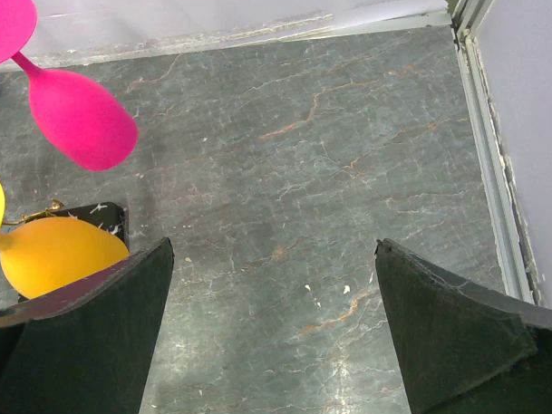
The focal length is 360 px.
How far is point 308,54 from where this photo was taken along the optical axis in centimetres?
53.9

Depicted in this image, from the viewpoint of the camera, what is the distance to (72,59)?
57.9 cm

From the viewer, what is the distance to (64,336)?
0.240ft

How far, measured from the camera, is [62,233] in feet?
0.923

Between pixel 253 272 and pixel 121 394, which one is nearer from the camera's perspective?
pixel 121 394

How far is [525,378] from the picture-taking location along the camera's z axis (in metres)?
0.062

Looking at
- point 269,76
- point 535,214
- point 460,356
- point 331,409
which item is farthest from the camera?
point 269,76

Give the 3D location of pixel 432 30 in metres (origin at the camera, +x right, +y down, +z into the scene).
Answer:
(0.234, -0.263, 0.524)

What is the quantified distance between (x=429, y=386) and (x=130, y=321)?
0.292ft

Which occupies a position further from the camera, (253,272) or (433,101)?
(433,101)

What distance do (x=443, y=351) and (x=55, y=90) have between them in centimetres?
35.1

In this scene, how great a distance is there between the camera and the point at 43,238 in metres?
0.269

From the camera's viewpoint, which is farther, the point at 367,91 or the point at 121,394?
the point at 367,91

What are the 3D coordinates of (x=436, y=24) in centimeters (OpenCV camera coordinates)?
(24.5, -27.8, 53.8)

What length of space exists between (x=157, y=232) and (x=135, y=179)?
0.293ft

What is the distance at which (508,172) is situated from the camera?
1.614ft

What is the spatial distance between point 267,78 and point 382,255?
45.2 centimetres

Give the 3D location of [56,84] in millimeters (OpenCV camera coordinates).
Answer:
(-193, -108, 310)

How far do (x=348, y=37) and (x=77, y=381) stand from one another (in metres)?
0.571

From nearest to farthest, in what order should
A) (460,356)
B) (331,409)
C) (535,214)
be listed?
1. (460,356)
2. (331,409)
3. (535,214)

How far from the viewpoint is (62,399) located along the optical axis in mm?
74

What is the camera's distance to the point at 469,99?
0.485m

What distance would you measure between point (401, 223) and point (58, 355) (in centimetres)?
42.7
